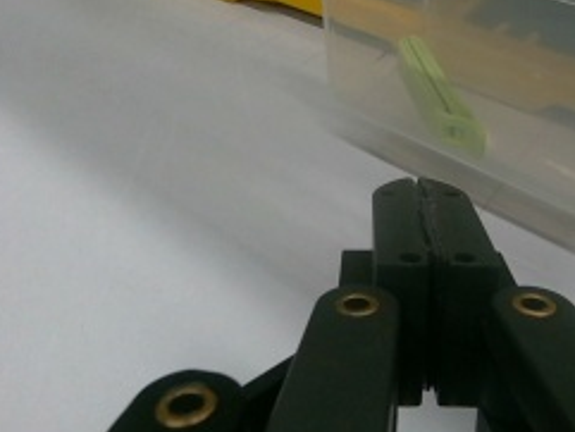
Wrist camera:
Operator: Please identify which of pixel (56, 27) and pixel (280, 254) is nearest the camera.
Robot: pixel (280, 254)
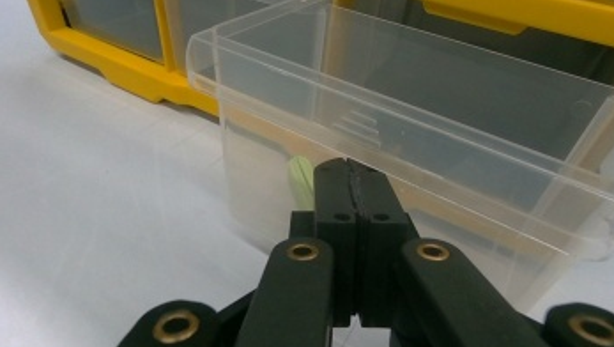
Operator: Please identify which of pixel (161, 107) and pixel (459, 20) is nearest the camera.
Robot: pixel (459, 20)
